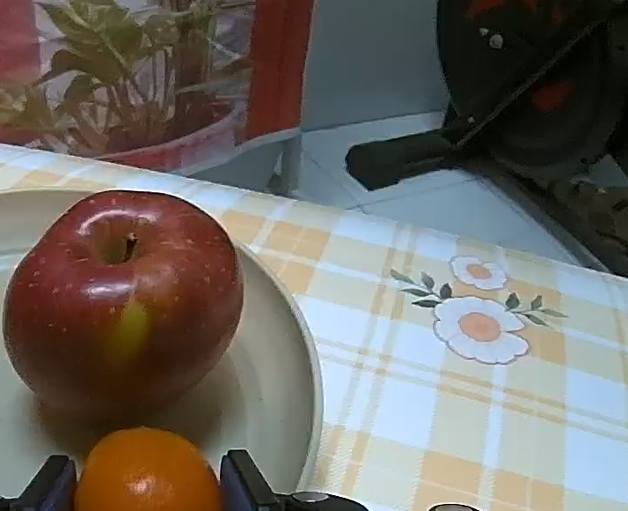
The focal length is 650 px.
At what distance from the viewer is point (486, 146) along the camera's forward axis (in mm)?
1259

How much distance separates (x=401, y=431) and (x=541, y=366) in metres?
0.066

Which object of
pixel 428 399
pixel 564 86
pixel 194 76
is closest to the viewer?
pixel 428 399

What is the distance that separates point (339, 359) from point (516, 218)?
3.517 ft

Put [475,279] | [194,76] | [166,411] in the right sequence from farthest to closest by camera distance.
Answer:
1. [194,76]
2. [475,279]
3. [166,411]

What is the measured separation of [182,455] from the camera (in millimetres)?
143

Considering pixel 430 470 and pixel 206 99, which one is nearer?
pixel 430 470

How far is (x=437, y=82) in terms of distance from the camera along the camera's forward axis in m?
1.465

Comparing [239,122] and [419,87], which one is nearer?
[239,122]

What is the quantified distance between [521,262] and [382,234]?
65mm

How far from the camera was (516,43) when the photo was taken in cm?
108.7

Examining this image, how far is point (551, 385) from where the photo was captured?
22.6 cm

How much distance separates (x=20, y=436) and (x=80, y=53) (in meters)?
0.606

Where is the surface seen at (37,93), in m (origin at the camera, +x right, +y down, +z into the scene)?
(-0.300, -0.187, 0.675)

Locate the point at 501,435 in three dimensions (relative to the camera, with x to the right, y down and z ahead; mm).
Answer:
(64, 57, 206)

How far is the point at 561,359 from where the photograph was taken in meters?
0.238

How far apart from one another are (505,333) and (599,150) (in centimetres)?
91.0

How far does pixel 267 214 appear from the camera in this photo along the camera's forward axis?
297mm

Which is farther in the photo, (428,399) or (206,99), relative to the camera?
(206,99)

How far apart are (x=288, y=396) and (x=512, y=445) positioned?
7.8 centimetres

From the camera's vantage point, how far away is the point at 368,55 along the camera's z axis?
132.7 cm

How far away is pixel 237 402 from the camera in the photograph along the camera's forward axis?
0.638ft

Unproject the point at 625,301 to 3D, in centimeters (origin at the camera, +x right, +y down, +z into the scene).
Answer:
(14.3, 1.7, 27.4)
